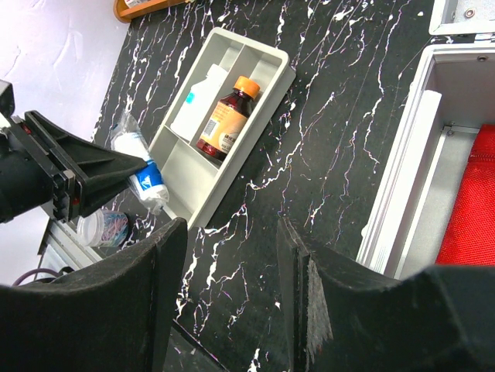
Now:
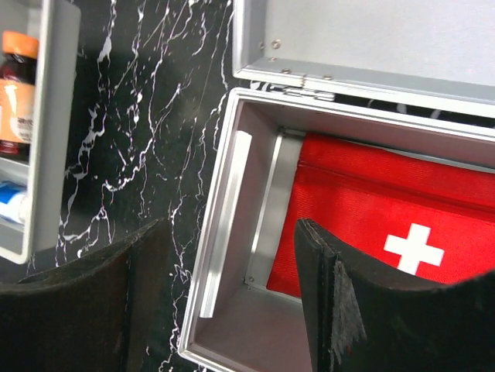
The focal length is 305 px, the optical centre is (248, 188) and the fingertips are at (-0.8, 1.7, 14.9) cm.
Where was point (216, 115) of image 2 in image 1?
[370, 117]
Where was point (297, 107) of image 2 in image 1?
out of view
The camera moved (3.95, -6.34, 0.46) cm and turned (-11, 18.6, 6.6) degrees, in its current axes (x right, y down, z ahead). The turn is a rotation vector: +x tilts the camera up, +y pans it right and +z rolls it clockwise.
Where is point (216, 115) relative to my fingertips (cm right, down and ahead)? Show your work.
Match in image 1: (370, 117)
Lens distortion: small
Without the rotation = (370, 117) rotated by (11, -18.6, -6.6) degrees = (257, 50)
Shift in y = 50 − 115 = -65 px
Pixels from centre = 50 − 188 = -138 px
Depth = (focal length × move down − pixels from centre × move ahead) / shift = (305 × (-6.34) − (-138) × 0.46) / (-65) = (-1933.7 − (-63.48)) / (-65) = -1870.22 / (-65) = 28.8 cm
Right of the camera ≈ -2.9 cm
Down from the camera ≈ -7.0 cm
Offset = (right, down, depth) − fingertips = (-2.9, -7.0, 28.8) − (-0.8, 1.7, 14.9) = (-2.1, -8.7, 13.9) cm
Would the fingertips close on that exact spot? no
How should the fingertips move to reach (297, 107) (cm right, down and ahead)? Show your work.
Match in image 1: out of view, so can't triangulate
Estimated depth ≈ 15.2 cm
Right of the camera = (x − centre x) × depth / focal length = (297 − 248) × 15.2 / 305 = 2.4 cm
Down from the camera = (y − centre y) × depth / focal length = (107 − 188) × 15.2 / 305 = -4.0 cm
Offset = (right, down, depth) − fingertips = (2.4, -4.0, 15.2) − (-0.8, 1.7, 14.9) = (3.2, -5.7, 0.3) cm
Would the fingertips close on that exact spot? no
